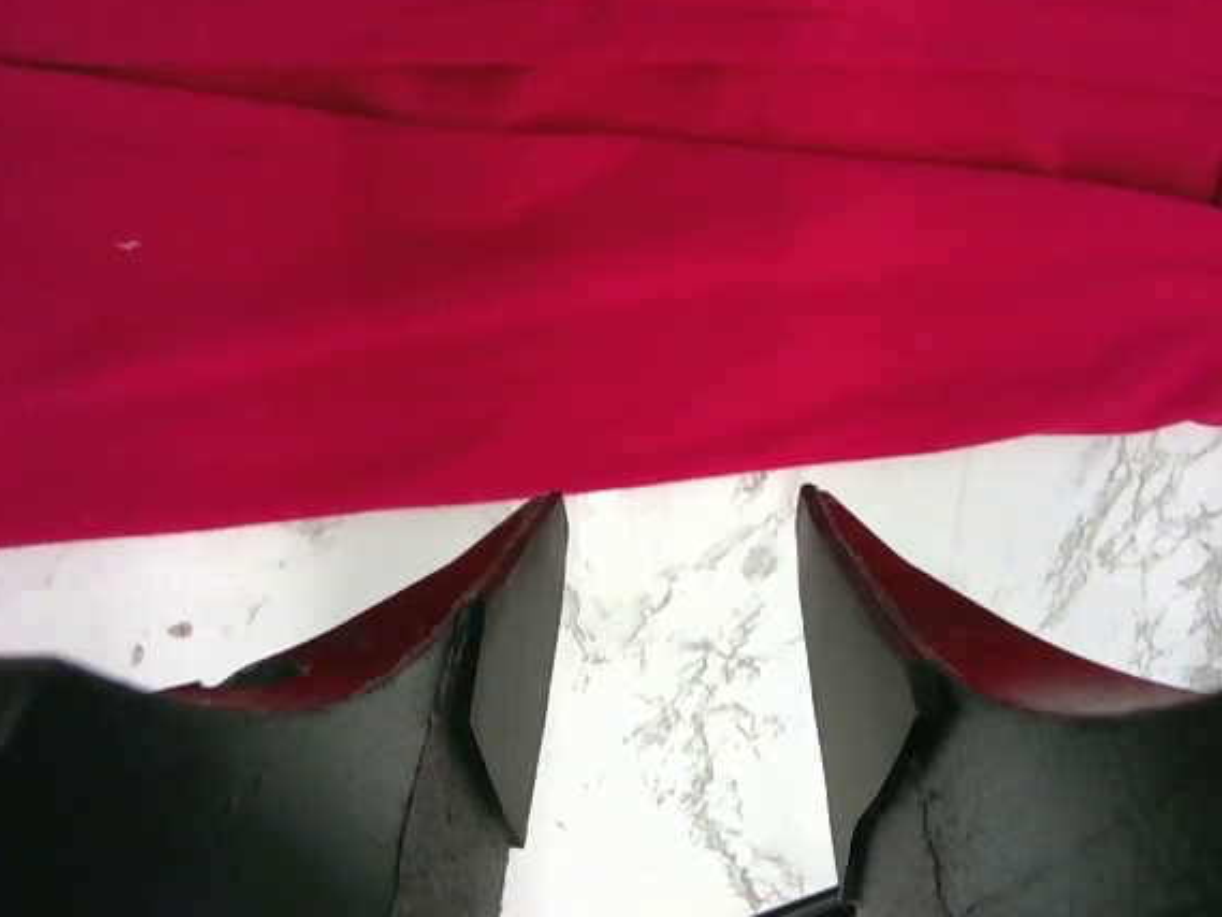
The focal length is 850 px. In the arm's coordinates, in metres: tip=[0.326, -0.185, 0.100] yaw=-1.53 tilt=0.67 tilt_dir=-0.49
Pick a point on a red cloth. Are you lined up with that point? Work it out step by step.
Red cloth: at (404, 196)
Going straight down, the gripper lands at: (560, 382)
Offset right in the picture ≈ -0.035 m
Offset up in the picture ≈ 0.049 m
Picture right, in the arm's axes = (cos(yaw), sin(yaw)) = (cos(-1.53), sin(-1.53)) = (0.041, -0.999)
Picture up, in the arm's axes = (-sin(yaw), cos(yaw)) = (0.999, 0.041)
Move = offset right × picture right + offset up × picture up = -0.035 × (0.041, -0.999) + 0.049 × (0.999, 0.041) = (0.048, 0.037) m
Goal = tip + move = (0.326, -0.185) + (0.048, 0.037) = (0.374, -0.148) m
Distance to move = √(0.048² + 0.037²) = 0.061 m
Lined up (within 0.02 m)? 0.061 ≥ 0.02, so no
